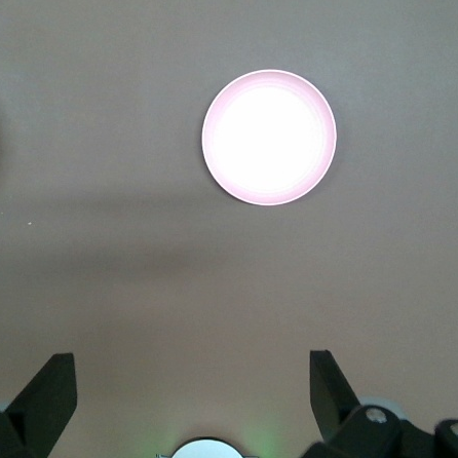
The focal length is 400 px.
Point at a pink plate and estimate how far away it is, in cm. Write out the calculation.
Pixel: (270, 135)
Endpoints: (202, 137), (336, 137)
Apparent span = 336 - 202 = 134 px
True span ~ 19.6 cm
Distance from the camera = focal length * true span / apparent span = 400 * 19.6 / 134 = 58.5 cm
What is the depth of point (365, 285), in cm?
64.2
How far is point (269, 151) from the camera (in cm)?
59.6
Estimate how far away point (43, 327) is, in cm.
67.0
